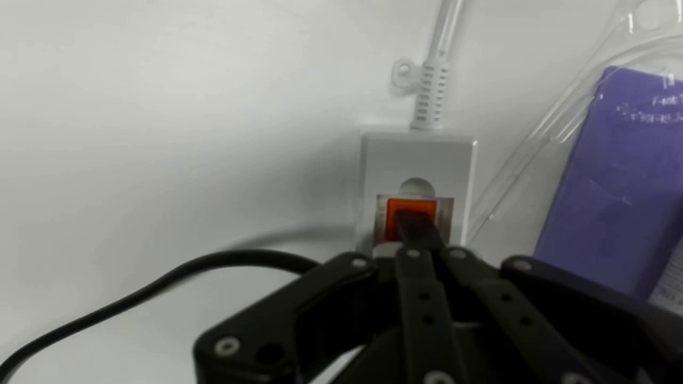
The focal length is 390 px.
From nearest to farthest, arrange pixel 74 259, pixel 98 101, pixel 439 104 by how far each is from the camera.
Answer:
pixel 439 104 < pixel 98 101 < pixel 74 259

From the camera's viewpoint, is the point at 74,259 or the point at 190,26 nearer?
the point at 190,26

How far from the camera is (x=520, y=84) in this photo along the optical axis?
19.3 centimetres

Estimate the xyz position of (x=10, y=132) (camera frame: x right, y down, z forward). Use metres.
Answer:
(-0.173, -0.032, 0.204)

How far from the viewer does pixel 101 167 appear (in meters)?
0.208

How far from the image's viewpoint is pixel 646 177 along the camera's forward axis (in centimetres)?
20.1

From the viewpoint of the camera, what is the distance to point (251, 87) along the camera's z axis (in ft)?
0.644

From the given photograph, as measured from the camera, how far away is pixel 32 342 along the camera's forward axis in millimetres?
235

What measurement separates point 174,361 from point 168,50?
0.587 feet

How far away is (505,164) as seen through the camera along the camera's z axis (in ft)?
0.668

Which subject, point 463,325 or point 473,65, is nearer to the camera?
point 463,325

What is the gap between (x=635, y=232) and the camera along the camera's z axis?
0.209 metres

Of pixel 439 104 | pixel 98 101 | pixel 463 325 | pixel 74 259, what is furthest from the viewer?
pixel 74 259

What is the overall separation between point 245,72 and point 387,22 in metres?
0.073

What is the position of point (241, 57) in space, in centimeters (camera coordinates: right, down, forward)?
(-5.0, -6.8, 19.3)

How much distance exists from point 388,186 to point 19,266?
0.216 metres

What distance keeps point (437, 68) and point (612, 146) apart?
104mm

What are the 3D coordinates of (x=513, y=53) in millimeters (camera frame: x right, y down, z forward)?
(82, -69, 190)

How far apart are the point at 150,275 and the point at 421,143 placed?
0.170m

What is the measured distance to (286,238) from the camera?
21.7 cm

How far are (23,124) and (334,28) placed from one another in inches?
6.62

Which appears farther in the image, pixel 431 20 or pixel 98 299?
pixel 98 299

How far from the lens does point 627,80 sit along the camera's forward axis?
19.0 centimetres
